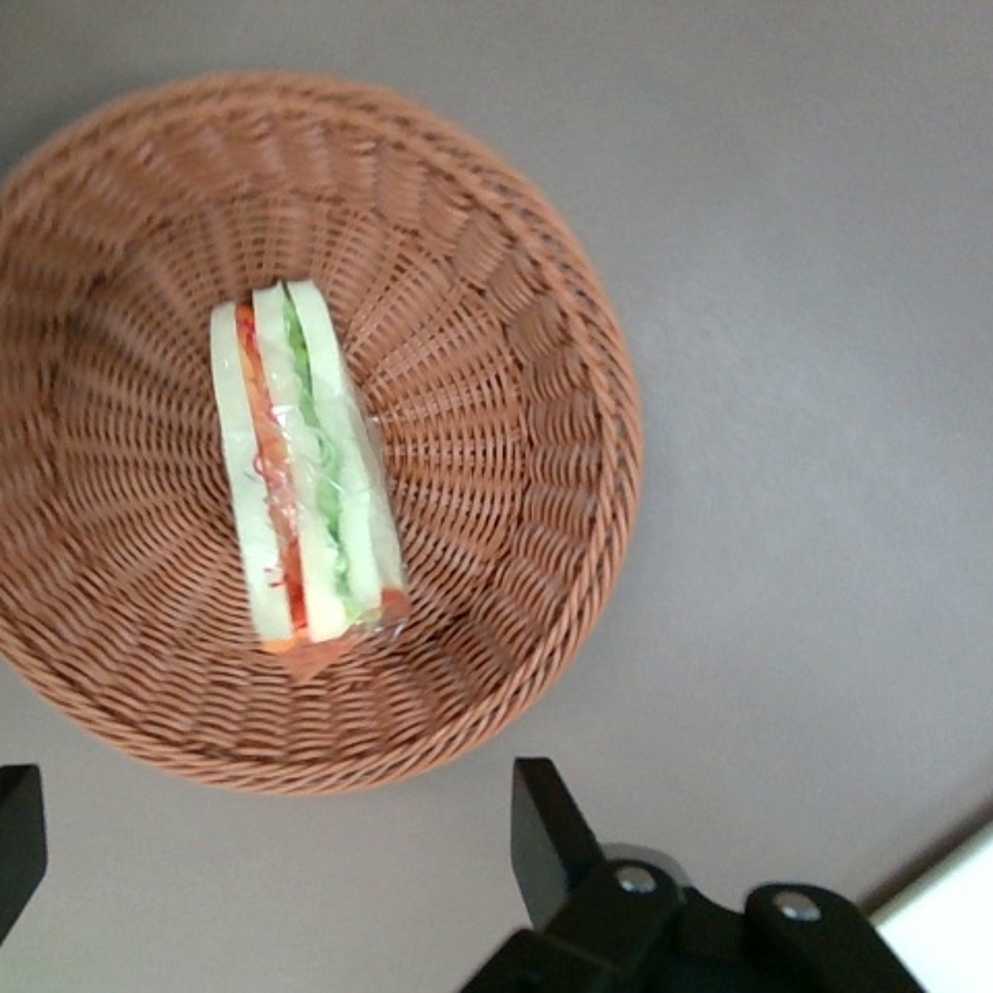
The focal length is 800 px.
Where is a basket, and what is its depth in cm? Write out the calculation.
Position in the image: (92, 350)
Opposite edges: (279, 75), (279, 791)
Size in the image = 791 − 75 = 716 px
Actual size ≈ 29.1 cm
Distance from the camera = focal length × actual size ÷ size in the image = 800 × 29.1 ÷ 716 = 32.5 cm
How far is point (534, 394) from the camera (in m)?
0.34
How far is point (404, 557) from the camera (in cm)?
37.0
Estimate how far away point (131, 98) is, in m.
0.29
